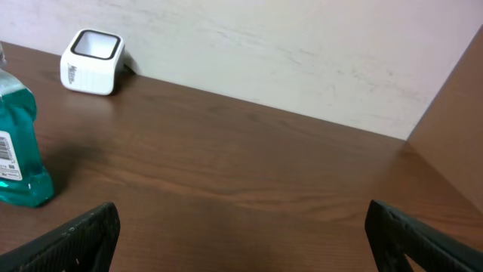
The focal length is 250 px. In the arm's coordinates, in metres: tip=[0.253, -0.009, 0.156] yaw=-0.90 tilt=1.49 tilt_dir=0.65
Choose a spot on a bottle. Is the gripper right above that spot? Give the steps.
Bottle: at (26, 181)
Spot straight below the gripper: below the image
Gap right in the image ≈ -0.175 m
Gap up in the image ≈ 0.107 m
Image right, in the arm's axes = (cos(yaw), sin(yaw)) = (cos(-0.90), sin(-0.90)) = (0.622, -0.783)
Image up, in the arm's axes = (-sin(yaw), cos(yaw)) = (0.783, 0.622)
Move = gap right · image right + gap up · image up = -0.175 · (0.622, -0.783) + 0.107 · (0.783, 0.622) = (-0.025, 0.204) m
Goal = tip + move = (0.253, -0.009) + (-0.025, 0.204) = (0.228, 0.195) m
Distance to move = √((-0.025)² + 0.204²) = 0.206 m
Lined up (within 0.02 m)? 0.206 ≥ 0.02, so no
